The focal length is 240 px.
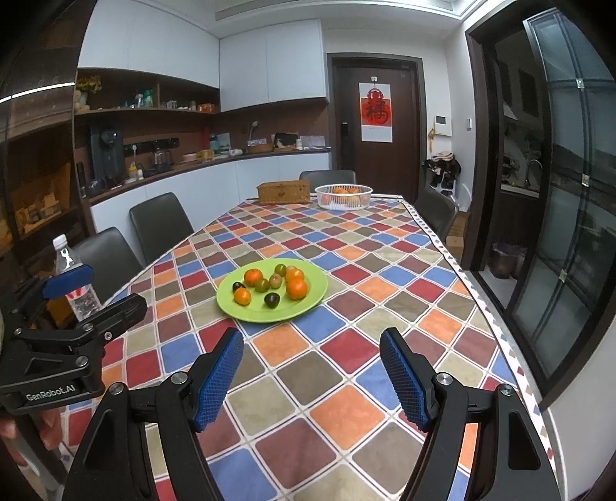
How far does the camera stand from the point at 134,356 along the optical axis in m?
0.31

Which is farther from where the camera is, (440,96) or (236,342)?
(440,96)

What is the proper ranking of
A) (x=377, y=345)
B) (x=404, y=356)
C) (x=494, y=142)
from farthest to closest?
1. (x=494, y=142)
2. (x=377, y=345)
3. (x=404, y=356)

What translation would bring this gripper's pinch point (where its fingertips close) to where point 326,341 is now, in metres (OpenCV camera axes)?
(0.021, 0.079, 0.220)

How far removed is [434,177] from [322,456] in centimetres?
235.6

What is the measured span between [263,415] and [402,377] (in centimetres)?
22.3

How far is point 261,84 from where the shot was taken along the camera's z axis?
1651 mm

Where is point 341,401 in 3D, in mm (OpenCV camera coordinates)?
(36, 166, 255)

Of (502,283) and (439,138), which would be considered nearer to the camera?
(502,283)

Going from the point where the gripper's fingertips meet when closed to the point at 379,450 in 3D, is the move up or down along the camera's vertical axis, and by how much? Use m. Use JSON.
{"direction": "down", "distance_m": 0.162}

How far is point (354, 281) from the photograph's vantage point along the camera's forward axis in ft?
1.61

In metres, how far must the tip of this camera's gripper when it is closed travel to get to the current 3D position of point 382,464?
0.19

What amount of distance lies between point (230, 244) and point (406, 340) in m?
0.59

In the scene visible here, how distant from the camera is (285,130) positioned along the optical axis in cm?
210.3

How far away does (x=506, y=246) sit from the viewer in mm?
1676

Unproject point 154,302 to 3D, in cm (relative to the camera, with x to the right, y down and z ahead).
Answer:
(-35.6, 8.4, 45.0)

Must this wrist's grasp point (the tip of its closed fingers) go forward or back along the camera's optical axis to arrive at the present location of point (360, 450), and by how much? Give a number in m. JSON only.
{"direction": "forward", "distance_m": 0.065}

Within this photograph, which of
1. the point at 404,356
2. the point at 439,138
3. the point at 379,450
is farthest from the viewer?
the point at 439,138

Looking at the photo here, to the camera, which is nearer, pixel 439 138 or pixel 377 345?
pixel 377 345

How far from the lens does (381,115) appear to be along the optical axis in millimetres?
2057

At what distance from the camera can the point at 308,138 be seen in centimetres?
207.8

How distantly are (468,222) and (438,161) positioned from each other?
0.63 meters

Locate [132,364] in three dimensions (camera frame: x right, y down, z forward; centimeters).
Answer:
(-30.2, 16.6, 28.9)

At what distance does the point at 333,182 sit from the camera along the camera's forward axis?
141.4 centimetres

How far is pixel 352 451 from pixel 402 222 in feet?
2.57

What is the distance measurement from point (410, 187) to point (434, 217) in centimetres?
186.3

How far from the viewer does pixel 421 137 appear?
1.96 meters
